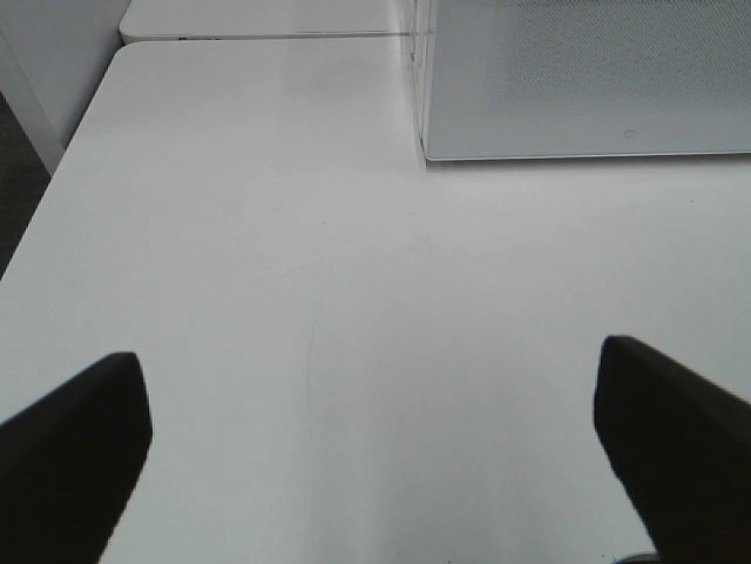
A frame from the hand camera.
Robot, how far forward along the approach axis is the microwave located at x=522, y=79 from your fingertips?
38.1 cm.

Q: lateral offset of the microwave from the end effector's fingertips.
Right 12.5 cm.

Vertically, in the tool's frame, how far is it from the tool tip's line to the microwave?
Up 3.9 cm.

